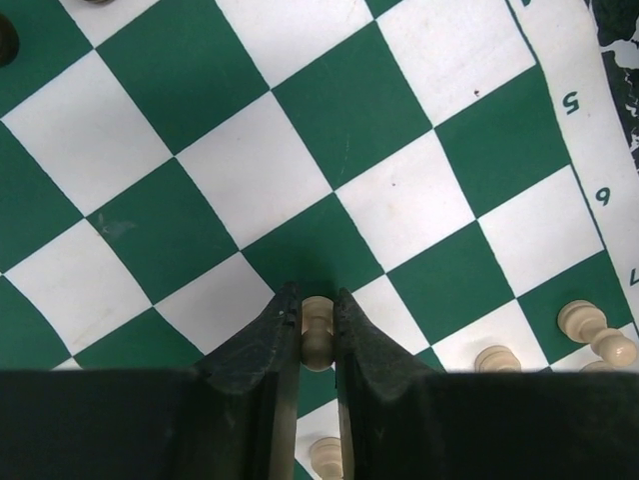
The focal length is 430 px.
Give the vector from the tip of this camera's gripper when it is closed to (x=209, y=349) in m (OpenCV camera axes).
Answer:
(-0.041, 0.022, 0.013)

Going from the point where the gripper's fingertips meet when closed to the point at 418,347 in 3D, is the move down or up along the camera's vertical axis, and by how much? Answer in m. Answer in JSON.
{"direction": "down", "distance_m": 0.023}

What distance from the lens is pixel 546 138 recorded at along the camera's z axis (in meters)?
0.142

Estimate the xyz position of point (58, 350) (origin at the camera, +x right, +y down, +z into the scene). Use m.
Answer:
(-0.096, 0.041, 0.158)

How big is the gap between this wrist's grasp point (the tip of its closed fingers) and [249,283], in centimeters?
2.5

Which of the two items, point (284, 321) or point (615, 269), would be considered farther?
point (615, 269)

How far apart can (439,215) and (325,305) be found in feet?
0.164

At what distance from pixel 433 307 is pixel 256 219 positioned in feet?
0.241

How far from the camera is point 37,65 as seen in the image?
0.415 ft

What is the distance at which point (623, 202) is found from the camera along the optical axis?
15.2cm

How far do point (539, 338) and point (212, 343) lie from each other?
5.03 inches

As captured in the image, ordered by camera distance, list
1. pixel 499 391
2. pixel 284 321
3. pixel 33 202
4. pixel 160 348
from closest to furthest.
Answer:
pixel 499 391 < pixel 284 321 < pixel 33 202 < pixel 160 348

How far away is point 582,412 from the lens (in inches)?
1.23

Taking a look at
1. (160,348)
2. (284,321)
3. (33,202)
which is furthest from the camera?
(160,348)

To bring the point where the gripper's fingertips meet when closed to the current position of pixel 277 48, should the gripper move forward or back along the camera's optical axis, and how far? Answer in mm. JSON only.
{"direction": "back", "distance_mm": 21}

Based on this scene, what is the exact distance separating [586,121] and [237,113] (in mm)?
114

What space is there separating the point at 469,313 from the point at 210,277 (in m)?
0.097

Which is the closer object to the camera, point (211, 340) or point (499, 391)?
point (499, 391)

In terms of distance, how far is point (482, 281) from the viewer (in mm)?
159

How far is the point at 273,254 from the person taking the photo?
150 mm

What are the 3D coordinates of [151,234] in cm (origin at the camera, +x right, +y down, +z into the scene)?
(-5.7, -0.2, 14.6)

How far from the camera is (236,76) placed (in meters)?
0.131

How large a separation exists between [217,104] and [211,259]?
0.051 meters

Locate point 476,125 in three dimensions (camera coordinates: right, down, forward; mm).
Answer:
(51, -37, 139)

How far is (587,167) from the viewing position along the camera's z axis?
0.481ft

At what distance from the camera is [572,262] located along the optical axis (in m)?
0.159

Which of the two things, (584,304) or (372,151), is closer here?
(372,151)
